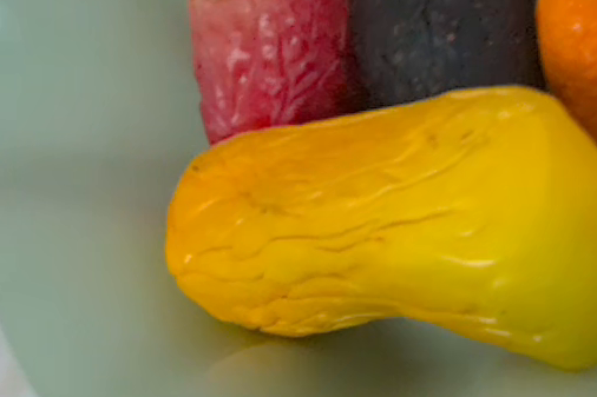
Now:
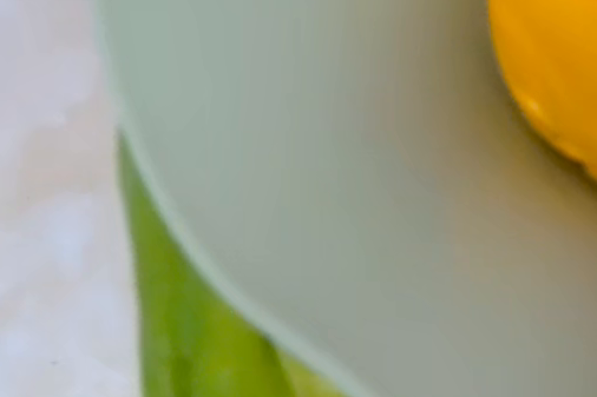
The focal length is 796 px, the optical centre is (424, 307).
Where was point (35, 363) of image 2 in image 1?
out of view
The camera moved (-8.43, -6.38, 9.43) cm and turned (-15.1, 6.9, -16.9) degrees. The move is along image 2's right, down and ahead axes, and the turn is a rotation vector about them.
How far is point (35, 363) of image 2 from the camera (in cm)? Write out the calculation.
In image 1: out of view, so can't triangulate
Depth by eye ≈ 13.1 cm
